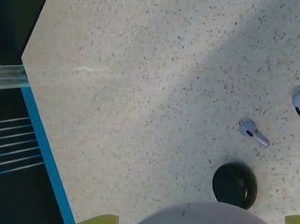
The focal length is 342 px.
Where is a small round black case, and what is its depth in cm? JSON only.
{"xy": [234, 184], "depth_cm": 32.8}
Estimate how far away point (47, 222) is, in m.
0.687
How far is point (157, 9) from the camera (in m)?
0.404
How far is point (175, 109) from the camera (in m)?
0.402
